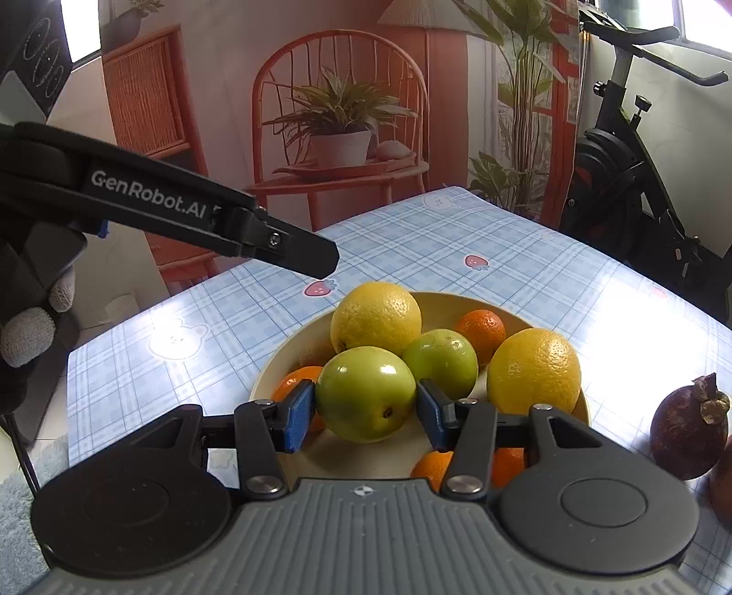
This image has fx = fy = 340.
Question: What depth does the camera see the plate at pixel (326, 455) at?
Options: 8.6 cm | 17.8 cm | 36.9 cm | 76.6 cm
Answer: 17.8 cm

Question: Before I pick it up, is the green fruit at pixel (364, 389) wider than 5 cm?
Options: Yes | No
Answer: No

